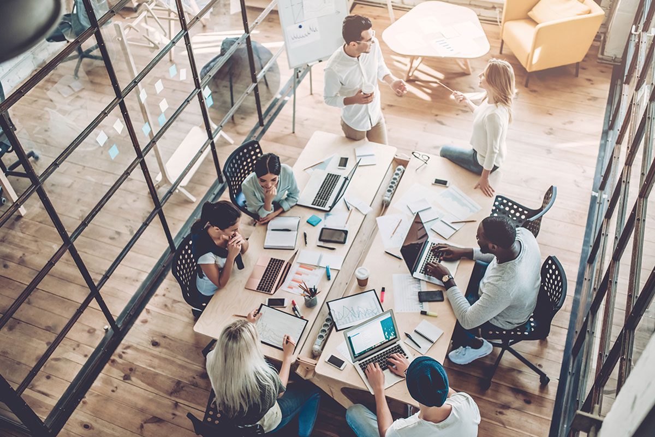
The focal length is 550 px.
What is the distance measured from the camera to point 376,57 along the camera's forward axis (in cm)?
477

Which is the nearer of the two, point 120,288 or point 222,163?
point 120,288

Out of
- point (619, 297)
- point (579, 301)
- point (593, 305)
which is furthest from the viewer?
point (579, 301)

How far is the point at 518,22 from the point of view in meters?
6.45

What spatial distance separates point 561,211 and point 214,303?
10.9 ft

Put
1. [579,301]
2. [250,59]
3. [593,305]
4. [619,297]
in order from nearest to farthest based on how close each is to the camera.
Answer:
[619,297], [593,305], [579,301], [250,59]

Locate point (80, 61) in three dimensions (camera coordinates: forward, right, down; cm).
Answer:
(348, -156, -99)

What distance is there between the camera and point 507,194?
523cm

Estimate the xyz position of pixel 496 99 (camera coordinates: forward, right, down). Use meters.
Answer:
(4.11, 1.27, -0.89)

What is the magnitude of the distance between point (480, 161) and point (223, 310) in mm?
2279

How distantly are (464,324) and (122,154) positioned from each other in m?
2.71

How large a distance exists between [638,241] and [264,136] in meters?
3.94

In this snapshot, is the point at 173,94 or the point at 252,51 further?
the point at 252,51

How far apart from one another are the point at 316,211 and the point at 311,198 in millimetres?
131

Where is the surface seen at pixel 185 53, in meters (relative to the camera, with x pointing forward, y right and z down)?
(4.45, -1.15, -1.33)

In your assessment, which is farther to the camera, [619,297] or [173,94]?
[173,94]

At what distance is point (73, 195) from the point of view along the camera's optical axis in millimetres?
3715

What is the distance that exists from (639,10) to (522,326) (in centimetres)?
424

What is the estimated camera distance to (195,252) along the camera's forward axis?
3.66 metres

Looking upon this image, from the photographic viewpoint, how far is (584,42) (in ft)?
20.1

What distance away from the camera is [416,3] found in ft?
24.7

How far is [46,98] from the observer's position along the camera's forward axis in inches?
134

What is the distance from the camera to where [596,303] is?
366cm
